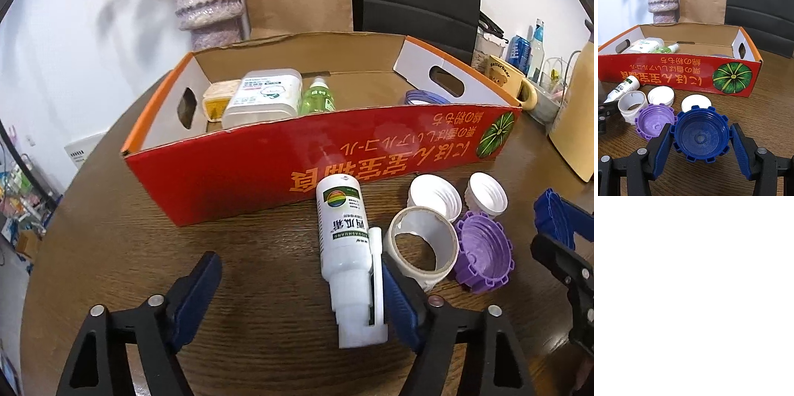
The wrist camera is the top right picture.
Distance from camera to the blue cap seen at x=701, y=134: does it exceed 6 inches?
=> nope
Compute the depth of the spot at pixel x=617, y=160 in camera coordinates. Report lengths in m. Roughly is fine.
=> 0.07 metres or so.
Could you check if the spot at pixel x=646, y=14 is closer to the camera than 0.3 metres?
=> nope
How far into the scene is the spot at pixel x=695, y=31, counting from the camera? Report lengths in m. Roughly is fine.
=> 0.35 metres or so.
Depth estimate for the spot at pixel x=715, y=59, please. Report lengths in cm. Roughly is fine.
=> Somewhere near 17 centimetres.
